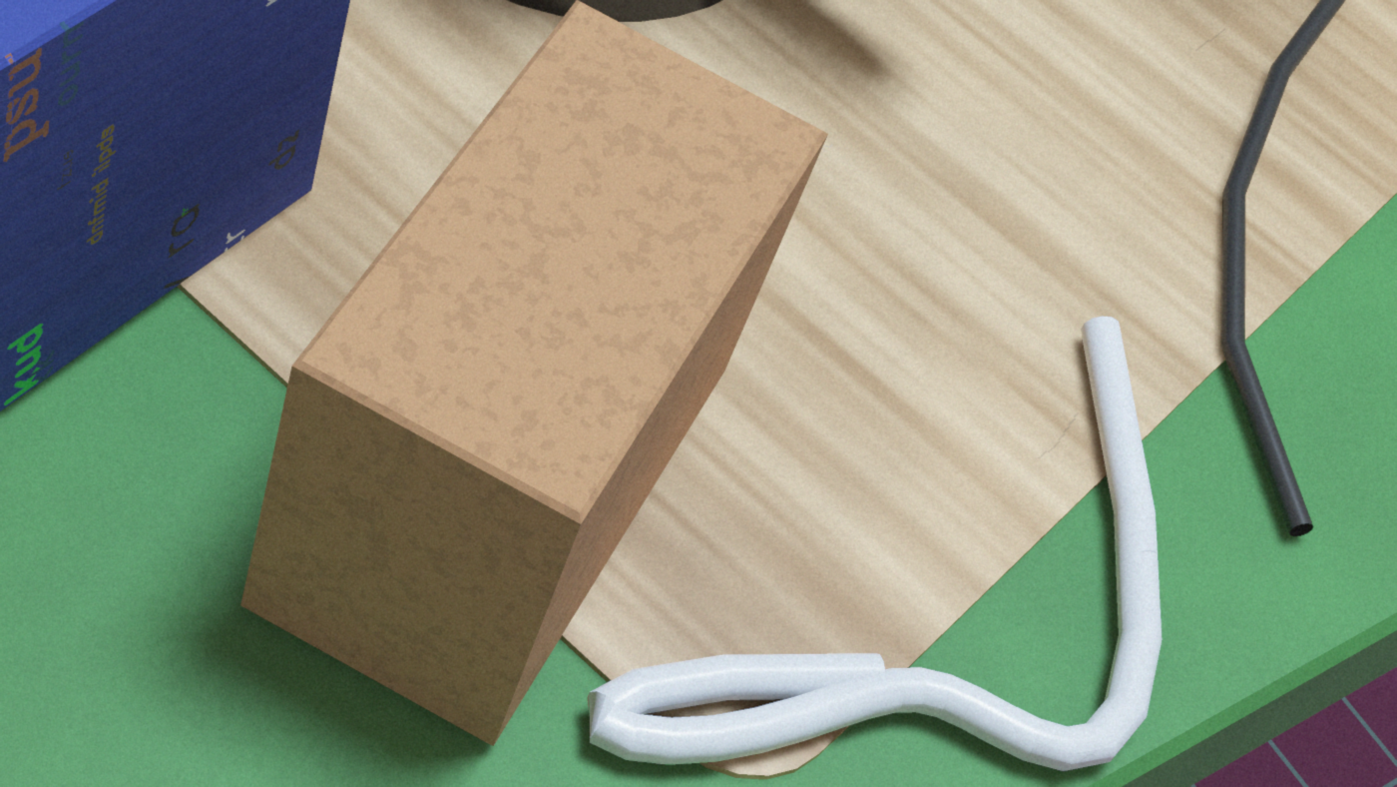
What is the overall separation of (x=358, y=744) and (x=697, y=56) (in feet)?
0.474

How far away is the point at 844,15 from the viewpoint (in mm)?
447

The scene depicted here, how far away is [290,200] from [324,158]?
1.2cm

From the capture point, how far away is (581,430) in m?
0.308

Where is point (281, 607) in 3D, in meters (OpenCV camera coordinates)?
(-0.056, 0.029, 0.343)

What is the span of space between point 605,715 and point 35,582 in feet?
0.257

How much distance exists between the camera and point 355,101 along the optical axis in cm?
40.7

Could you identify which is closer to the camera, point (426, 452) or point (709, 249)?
point (426, 452)

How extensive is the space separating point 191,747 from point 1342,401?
20.0cm

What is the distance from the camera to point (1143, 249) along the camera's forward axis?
432 millimetres

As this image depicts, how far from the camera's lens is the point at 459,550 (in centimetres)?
31.6

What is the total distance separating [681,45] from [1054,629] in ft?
0.395

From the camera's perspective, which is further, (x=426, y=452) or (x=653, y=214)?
(x=653, y=214)

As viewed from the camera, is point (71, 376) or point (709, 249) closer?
point (709, 249)

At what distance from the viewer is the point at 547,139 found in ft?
1.098

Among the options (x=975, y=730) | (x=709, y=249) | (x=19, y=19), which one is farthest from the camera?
(x=975, y=730)

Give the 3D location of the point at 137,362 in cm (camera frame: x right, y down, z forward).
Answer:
(-8.1, -0.5, 36.9)

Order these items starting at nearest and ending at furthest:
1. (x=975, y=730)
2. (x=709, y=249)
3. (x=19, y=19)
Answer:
(x=19, y=19) < (x=709, y=249) < (x=975, y=730)

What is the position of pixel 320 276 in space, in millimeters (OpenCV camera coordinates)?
(-57, -18, 384)

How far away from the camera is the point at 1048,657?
1.242ft

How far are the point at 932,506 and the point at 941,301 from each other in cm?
4.1

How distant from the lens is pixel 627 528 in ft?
1.213

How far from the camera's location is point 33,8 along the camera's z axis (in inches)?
11.94
